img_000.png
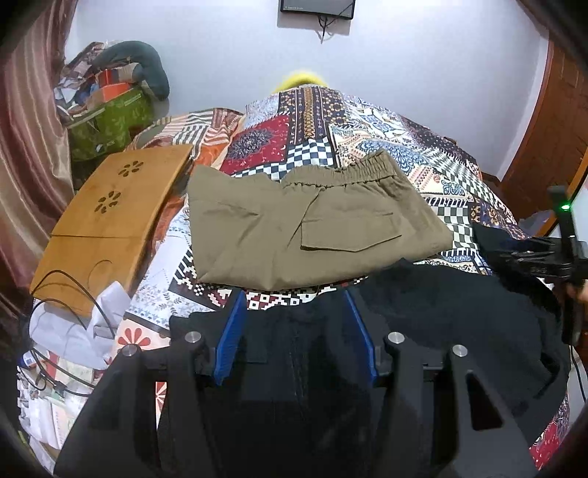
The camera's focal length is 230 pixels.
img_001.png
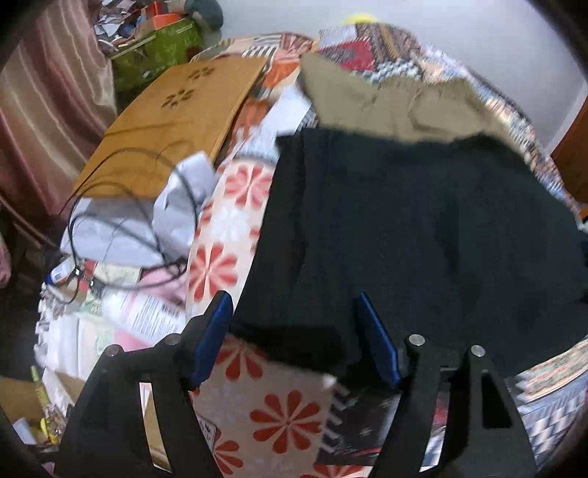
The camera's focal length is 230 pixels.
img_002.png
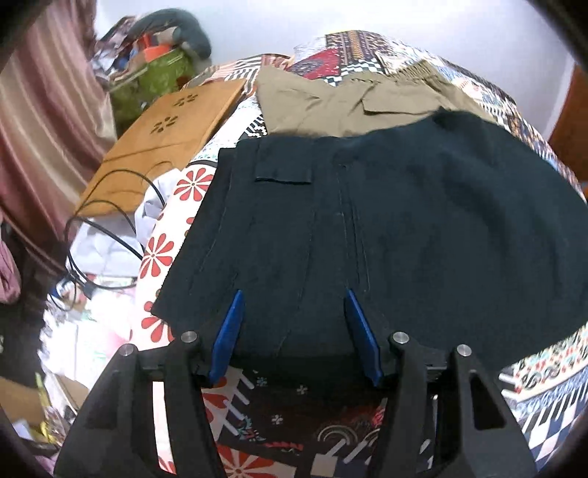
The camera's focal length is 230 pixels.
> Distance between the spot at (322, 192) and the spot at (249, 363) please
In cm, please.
12.1 cm.
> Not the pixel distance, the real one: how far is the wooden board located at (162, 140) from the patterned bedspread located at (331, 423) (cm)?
52.3 cm.
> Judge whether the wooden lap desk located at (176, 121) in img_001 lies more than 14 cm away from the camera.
Yep.
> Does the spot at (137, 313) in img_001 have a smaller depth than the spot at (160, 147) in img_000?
Yep.
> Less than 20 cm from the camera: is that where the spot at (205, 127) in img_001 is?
Nope.
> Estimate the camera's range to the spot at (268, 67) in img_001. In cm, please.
55.3 cm.
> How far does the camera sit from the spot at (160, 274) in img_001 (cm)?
28.1 cm.
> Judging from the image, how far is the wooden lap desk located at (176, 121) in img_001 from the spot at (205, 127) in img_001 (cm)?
7.5 cm.
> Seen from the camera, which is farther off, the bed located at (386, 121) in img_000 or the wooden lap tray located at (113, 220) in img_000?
The bed.
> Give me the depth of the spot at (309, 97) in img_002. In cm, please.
26.7 cm.
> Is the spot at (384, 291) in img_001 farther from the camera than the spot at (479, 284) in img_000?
Nope.
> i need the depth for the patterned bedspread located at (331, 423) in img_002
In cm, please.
8.2 cm.
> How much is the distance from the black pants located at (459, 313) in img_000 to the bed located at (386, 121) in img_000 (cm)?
57.6 cm.
